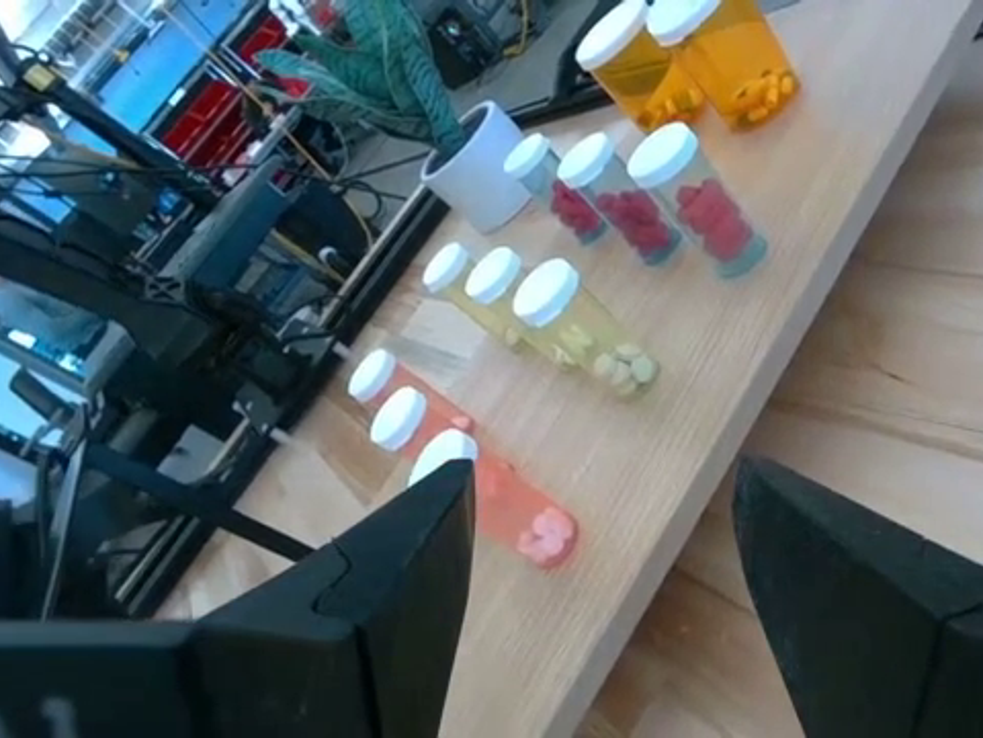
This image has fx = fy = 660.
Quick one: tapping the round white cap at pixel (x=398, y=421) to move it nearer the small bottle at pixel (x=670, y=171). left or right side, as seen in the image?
left

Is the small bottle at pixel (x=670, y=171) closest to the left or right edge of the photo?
right

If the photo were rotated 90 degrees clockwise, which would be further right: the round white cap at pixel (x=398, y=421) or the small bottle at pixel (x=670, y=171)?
the small bottle

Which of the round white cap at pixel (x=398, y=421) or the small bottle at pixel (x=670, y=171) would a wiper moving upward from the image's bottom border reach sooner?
the round white cap

